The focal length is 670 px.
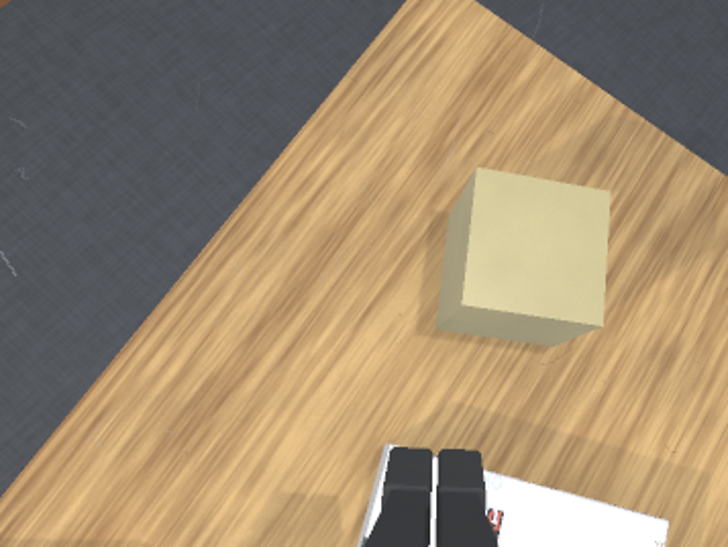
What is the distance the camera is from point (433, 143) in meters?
0.301

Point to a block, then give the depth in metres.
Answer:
[525, 260], 0.236 metres

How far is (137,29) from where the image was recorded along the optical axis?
305 millimetres

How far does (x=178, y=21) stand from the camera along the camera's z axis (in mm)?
307

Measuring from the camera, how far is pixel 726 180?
30.7cm

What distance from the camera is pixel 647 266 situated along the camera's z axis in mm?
294

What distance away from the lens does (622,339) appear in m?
0.285

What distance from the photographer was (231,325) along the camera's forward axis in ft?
0.903
